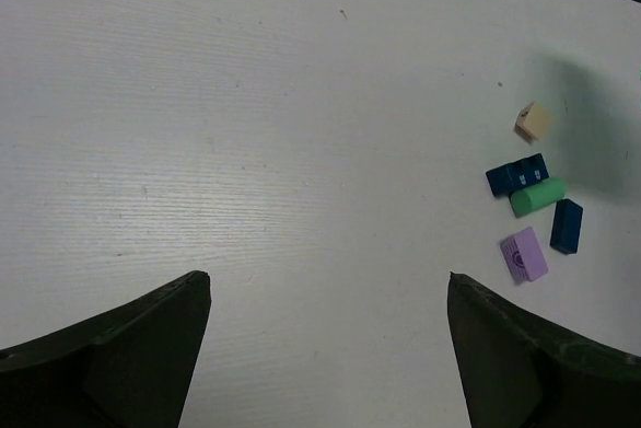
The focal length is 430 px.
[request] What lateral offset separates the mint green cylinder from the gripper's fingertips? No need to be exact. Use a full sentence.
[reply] The arm's lateral step to align the jaws with the mint green cylinder is 206 mm right.
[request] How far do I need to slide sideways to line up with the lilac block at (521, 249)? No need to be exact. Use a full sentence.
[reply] The lateral shift required before the jaws line up with the lilac block at (521, 249) is 191 mm right.
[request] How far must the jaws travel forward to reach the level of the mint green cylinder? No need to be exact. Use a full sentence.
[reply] The gripper's remaining advance to be level with the mint green cylinder is 238 mm.
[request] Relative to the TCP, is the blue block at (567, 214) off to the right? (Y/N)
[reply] Y.
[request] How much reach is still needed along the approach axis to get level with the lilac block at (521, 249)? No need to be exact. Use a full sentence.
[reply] Depth-wise, along the approach, the lilac block at (521, 249) lies in front of the fingers by 191 mm.
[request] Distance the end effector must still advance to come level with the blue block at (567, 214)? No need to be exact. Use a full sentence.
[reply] In the pointing direction, the distance still to close between the jaws and the blue block at (567, 214) is 256 mm.
